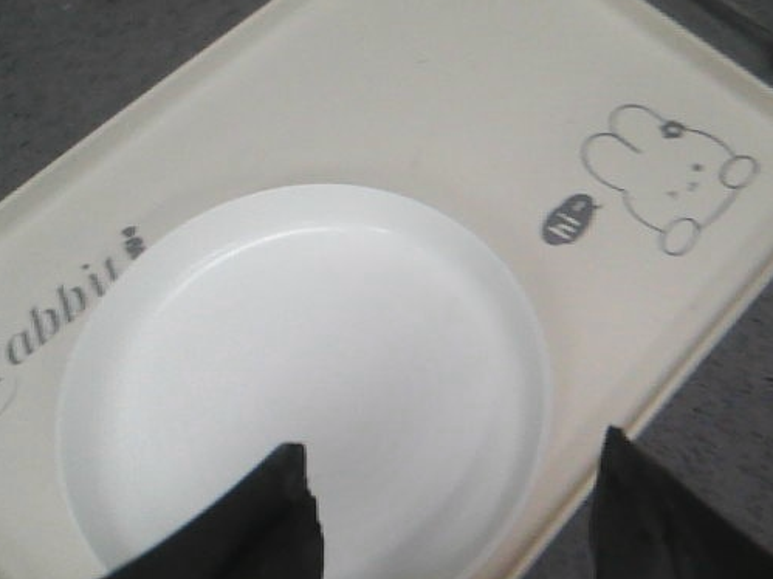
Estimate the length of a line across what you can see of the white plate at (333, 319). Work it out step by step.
True size: about 18.0 cm
Edge pixels: (90, 320), (529, 482)
Size in pixels = sqrt((529 - 90)^2 + (482 - 320)^2) = 468 px
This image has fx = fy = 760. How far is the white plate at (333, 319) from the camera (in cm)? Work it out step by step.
Depth = focal length * true size / size in pixels = 760 * 18.0 / 468 = 29.2 cm
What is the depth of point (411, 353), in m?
0.314
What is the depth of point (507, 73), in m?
0.373
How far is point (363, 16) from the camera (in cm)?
38.3
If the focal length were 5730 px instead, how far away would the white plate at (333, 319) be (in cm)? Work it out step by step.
Depth = focal length * true size / size in pixels = 5730 * 18.0 / 468 = 220.4 cm
